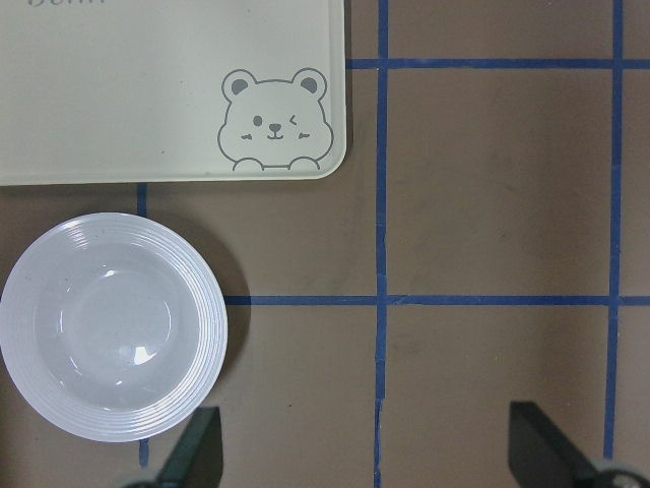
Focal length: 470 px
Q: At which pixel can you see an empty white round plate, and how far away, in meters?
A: [112, 325], 0.48 metres
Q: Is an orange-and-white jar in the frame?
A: no
